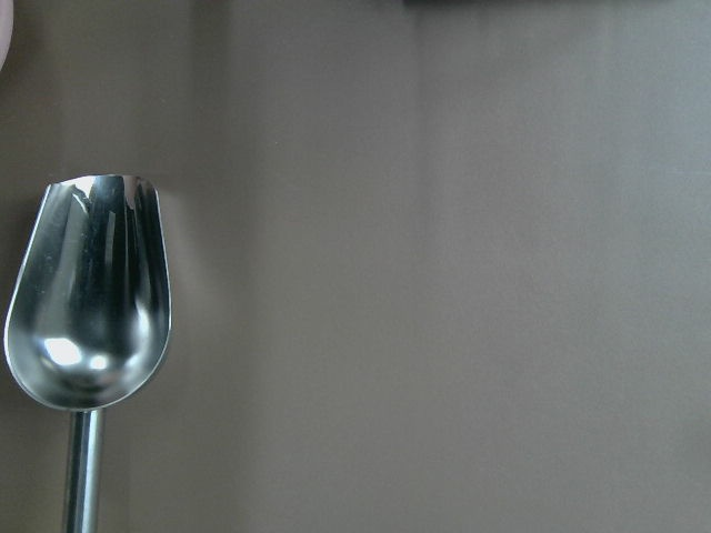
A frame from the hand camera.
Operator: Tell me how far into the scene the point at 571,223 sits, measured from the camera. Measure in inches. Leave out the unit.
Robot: 13.7
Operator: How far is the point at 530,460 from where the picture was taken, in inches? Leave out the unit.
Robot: 13.8
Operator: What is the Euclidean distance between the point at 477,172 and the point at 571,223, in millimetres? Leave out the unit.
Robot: 73
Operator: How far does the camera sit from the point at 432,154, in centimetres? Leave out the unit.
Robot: 34.6
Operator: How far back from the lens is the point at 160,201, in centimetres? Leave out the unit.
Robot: 34.2
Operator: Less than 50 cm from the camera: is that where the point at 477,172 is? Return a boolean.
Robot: true
